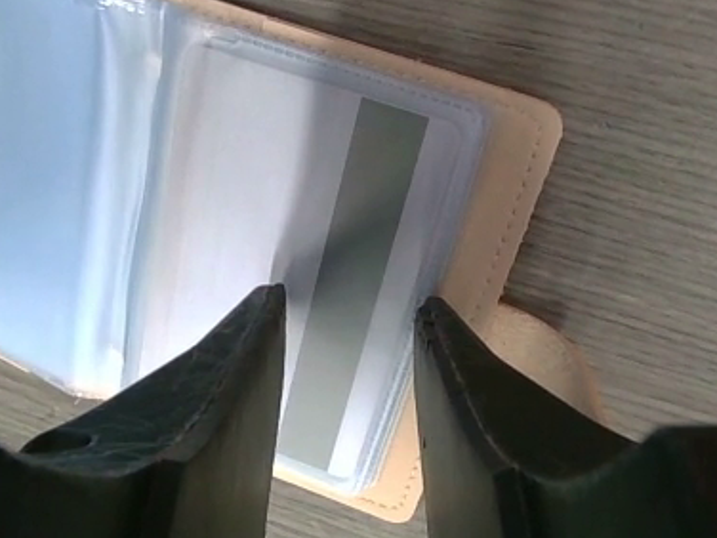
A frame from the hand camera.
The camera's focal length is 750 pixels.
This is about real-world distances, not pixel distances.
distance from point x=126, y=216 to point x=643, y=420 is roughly 12 centimetres
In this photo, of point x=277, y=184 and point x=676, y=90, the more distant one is point x=277, y=184.
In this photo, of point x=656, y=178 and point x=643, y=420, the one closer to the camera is point x=656, y=178.
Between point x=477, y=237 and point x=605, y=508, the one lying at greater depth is point x=477, y=237.
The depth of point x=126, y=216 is 16 centimetres.
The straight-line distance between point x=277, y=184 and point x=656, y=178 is 7 centimetres.
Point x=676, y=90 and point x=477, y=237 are 4 centimetres apart.
